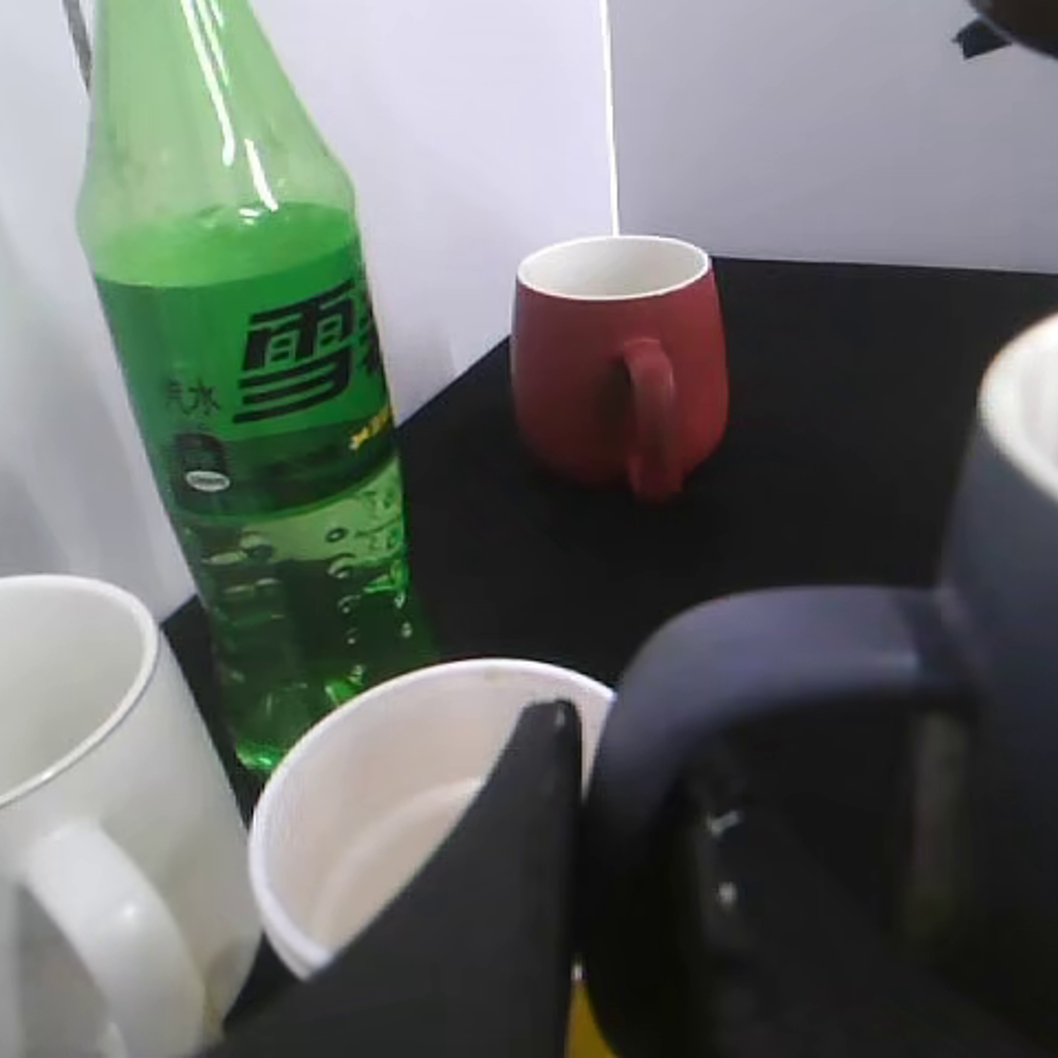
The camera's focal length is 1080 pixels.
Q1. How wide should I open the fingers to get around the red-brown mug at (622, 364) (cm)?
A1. about 8.9 cm

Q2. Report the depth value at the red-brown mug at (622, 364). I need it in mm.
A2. about 410 mm

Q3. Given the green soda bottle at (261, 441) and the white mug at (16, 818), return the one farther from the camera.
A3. the green soda bottle

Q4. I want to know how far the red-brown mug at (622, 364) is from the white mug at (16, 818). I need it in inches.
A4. about 10.5 in

